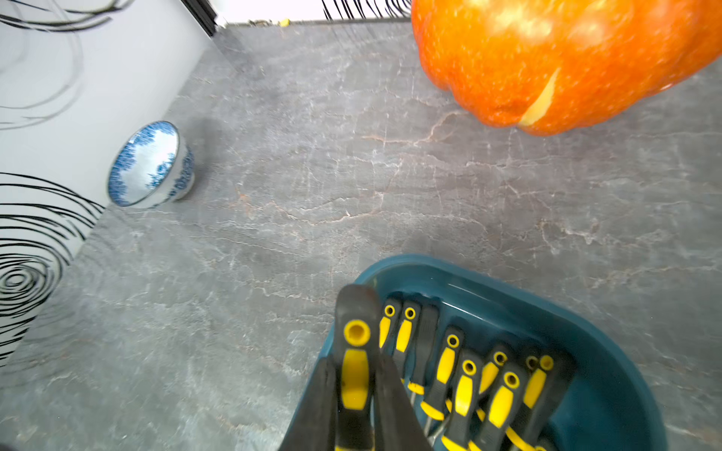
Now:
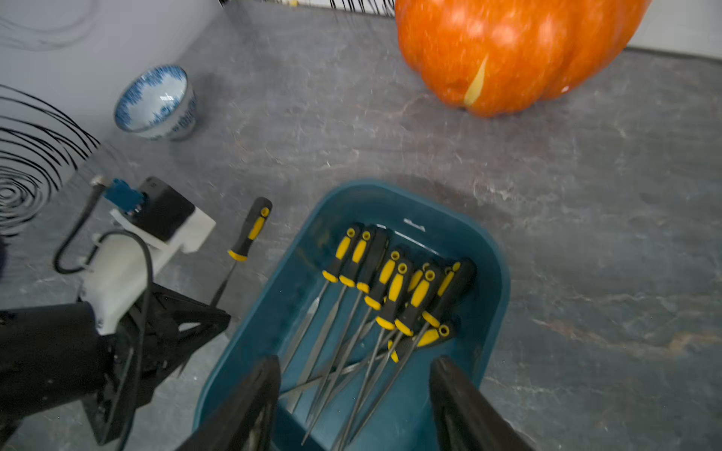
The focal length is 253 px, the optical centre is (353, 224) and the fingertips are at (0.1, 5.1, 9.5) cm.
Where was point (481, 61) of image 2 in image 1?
[550, 74]
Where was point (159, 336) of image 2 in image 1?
out of view
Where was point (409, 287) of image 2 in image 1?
[480, 389]
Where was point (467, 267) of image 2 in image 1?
[564, 365]
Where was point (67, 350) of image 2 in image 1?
out of view
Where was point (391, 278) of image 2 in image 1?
[453, 377]
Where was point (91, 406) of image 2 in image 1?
out of view
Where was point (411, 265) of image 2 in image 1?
[480, 361]
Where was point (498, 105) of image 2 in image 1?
[571, 124]
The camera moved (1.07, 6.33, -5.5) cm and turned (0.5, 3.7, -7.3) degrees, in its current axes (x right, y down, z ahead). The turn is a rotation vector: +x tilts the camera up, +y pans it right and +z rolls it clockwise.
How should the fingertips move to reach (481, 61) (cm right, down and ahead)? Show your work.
Same point in image 1: (550, 74)
Lens distortion: small
Corrected for the turn = (550, 74) rotated by (-0.5, -3.7, 7.3) degrees = (540, 108)
Shift in x = 540 − 481 = 59 px
Pixels from centre = 540 − 353 = 187 px
Depth = (focal length × move right − pixels from centre × move ahead) ÷ shift = (253 × 1.07 − 187 × (-5.5)) ÷ 59 = (270.71 − (-1028.5)) ÷ 59 = 1299.21 ÷ 59 = 22.0 cm
Right of the camera ≈ 11.2 cm
Down from the camera ≈ -13.3 cm
Offset = (right, down, depth) − fingertips = (11.2, -13.3, 22.0) − (0.1, 5.1, 9.5) = (11.1, -18.4, 12.5) cm
Between the fingers? no
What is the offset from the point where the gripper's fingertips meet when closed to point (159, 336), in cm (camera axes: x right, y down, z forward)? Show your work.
Same point in image 1: out of view, so can't triangulate
Depth ≈ 16.1 cm
Right of the camera ≈ -12.4 cm
Down from the camera ≈ 6.7 cm
Offset = (right, down, depth) − fingertips = (-12.4, 6.7, 16.1) − (0.1, 5.1, 9.5) = (-12.5, 1.6, 6.6) cm
Between the fingers? no
